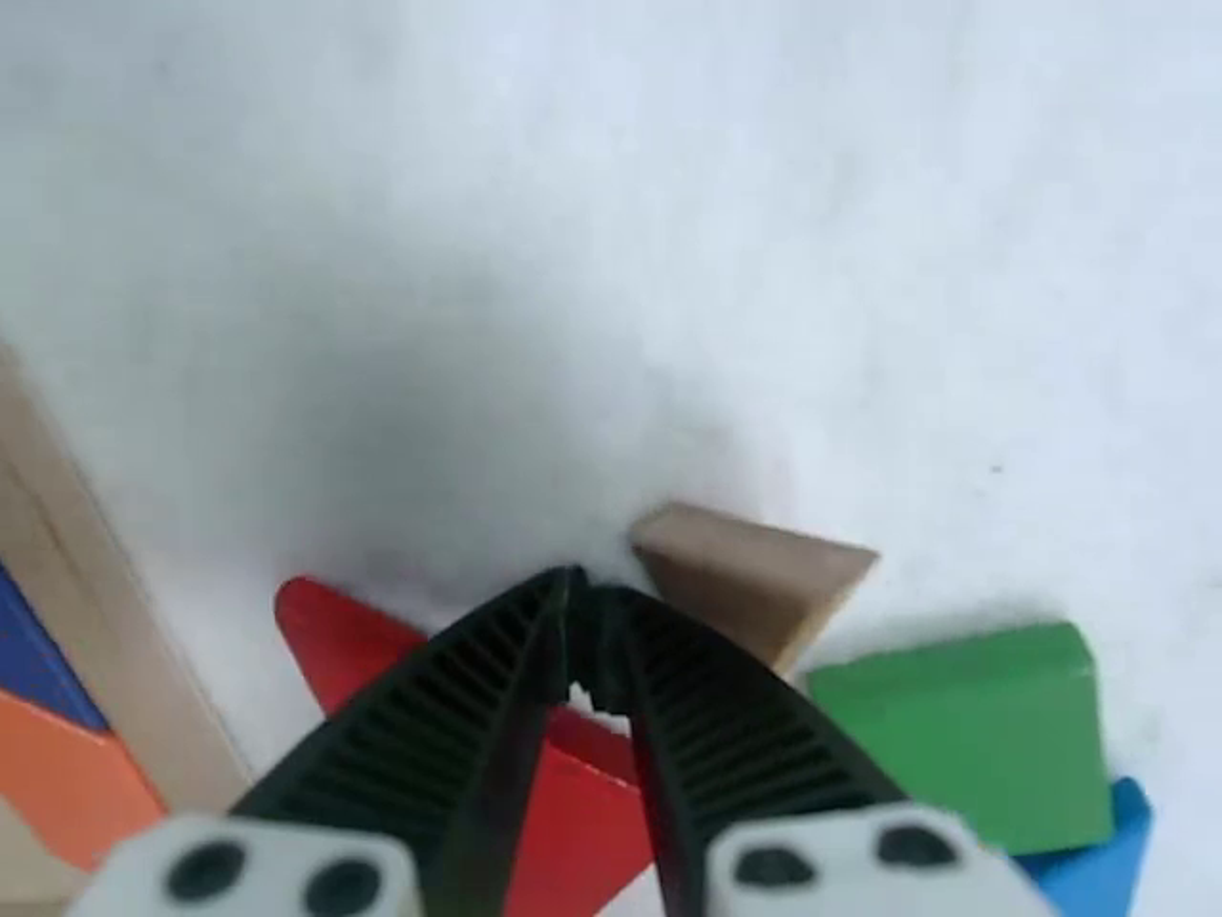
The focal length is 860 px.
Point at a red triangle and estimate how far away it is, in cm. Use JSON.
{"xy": [583, 849], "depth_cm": 16.1}
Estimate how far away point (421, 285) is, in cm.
11.4
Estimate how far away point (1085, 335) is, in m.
0.110
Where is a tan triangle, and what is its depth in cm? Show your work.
Location: (760, 583)
Opposite edges: (663, 508), (830, 615)
Size in pixels = √((830 - 663)² + (615 - 508)²) = 198 px
Actual size ≈ 2.9 cm
Distance = focal length · actual size / size in pixels = 860 · 2.9 / 198 = 12.6 cm
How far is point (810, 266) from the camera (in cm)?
10.8
